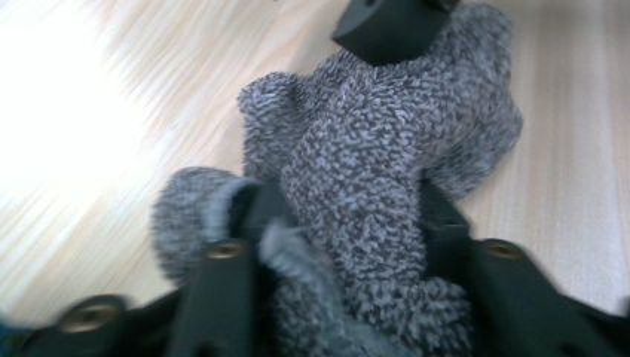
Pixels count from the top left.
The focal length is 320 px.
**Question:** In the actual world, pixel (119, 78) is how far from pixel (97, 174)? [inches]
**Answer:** 2.2 inches.

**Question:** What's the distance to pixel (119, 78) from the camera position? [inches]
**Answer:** 6.2 inches.

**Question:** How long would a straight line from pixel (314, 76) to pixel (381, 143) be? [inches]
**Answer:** 1.9 inches.

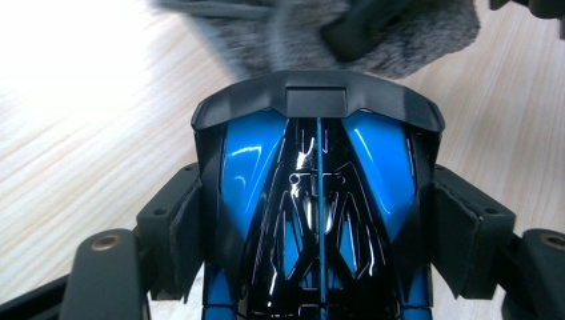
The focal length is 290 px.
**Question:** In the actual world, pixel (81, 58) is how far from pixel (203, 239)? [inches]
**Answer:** 8.5 inches.

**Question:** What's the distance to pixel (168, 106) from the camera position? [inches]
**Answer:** 8.0 inches.

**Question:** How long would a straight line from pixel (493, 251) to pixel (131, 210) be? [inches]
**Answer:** 6.5 inches.

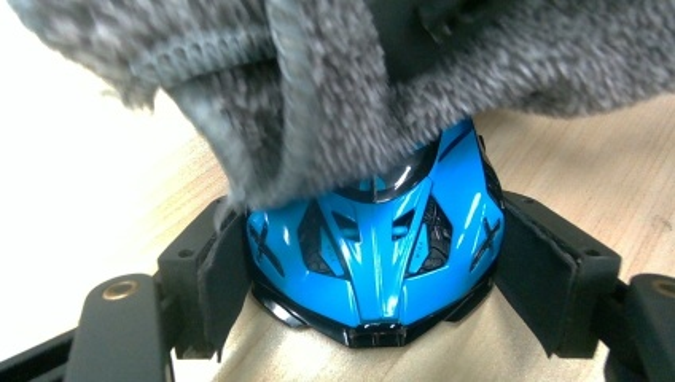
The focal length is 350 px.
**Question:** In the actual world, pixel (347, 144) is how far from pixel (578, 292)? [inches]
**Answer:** 2.0 inches.

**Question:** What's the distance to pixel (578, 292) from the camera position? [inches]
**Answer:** 2.4 inches.

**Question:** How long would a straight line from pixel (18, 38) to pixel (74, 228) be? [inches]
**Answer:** 4.4 inches.

